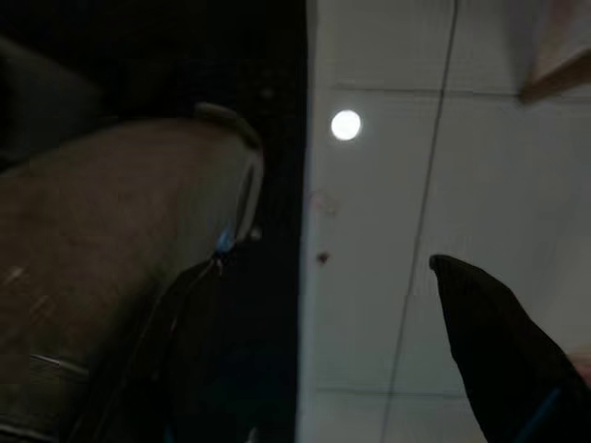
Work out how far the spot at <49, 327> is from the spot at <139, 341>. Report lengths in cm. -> 2.7
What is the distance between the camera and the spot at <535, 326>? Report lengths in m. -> 0.075
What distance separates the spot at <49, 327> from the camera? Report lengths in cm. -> 8.1
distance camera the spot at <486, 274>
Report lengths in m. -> 0.090
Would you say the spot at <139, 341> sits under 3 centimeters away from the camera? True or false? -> False.
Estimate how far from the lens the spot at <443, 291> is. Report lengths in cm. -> 10.5
